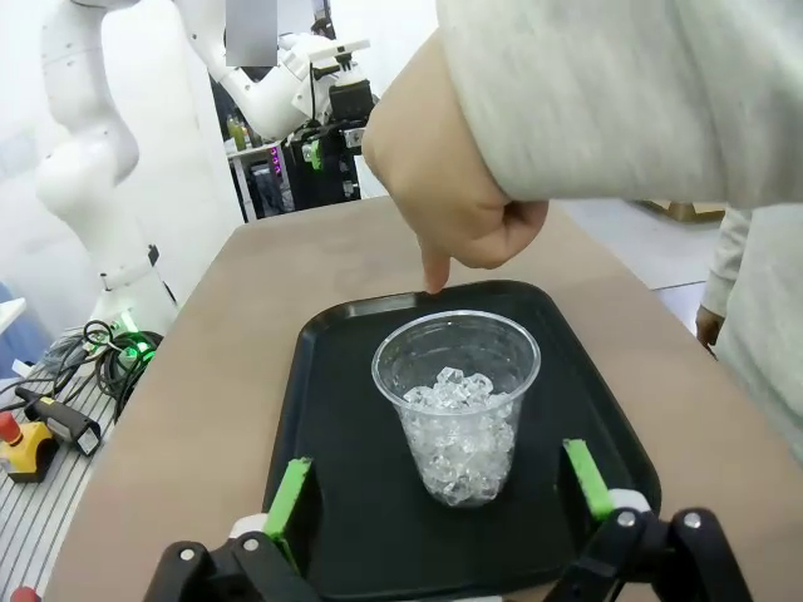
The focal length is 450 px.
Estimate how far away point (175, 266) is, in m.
1.655
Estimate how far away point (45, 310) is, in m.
1.704
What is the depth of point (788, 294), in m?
0.297
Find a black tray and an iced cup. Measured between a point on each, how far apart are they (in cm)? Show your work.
Black tray: at (392, 544), depth ≈ 26.1 cm
Iced cup: at (461, 445), depth ≈ 23.9 cm
Gap in the image plane ≈ 8.4 cm
Depth gap = 26.1 - 23.9 = 2.2 cm
Total distance = sqrt(gap in the image plane^2 + depth gap^2) = sqrt(8.4^2 + 2.2^2) = 8.7 cm
